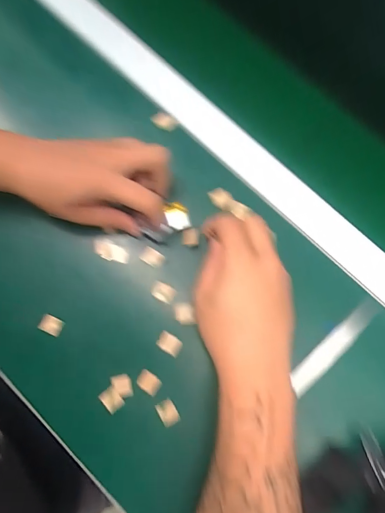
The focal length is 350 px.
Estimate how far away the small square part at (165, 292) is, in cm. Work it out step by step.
Edges: (152, 287), (174, 298)
Actual size ≈ 2.4 cm
Size in the image = √((174 - 152)² + (298 - 287)²) = 25 px
Distance from the camera = focal length · actual size / size in the image = 350 · 2.4 / 25 = 33.6 cm
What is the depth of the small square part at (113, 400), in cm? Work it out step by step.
Edges: (103, 391), (118, 409)
Actual size ≈ 2.2 cm
Size in the image = √((118 - 103)² + (409 - 391)²) = 23 px
Distance from the camera = focal length · actual size / size in the image = 350 · 2.2 / 23 = 33.5 cm
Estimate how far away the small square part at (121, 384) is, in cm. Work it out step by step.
Edges: (119, 374), (125, 398)
Actual size ≈ 2.3 cm
Size in the image = √((125 - 119)² + (398 - 374)²) = 25 px
Distance from the camera = focal length · actual size / size in the image = 350 · 2.3 / 25 = 32.2 cm
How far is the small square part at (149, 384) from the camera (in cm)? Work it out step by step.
Edges: (138, 375), (158, 389)
Actual size ≈ 2.3 cm
Size in the image = √((158 - 138)² + (389 - 375)²) = 24 px
Distance from the camera = focal length · actual size / size in the image = 350 · 2.3 / 24 = 33.5 cm
